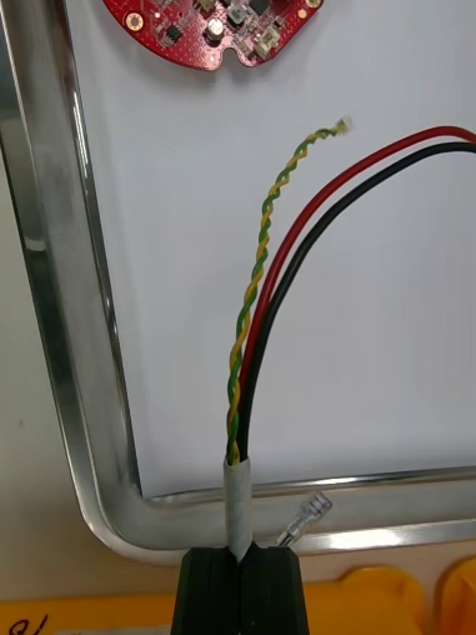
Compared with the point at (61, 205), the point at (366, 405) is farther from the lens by 3.9 cm.
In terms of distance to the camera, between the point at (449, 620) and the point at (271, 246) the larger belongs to the point at (449, 620).
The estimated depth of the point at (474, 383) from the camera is 23.5 cm.
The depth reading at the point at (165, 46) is 18.4 cm.
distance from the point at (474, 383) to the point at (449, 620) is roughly 13.9 cm
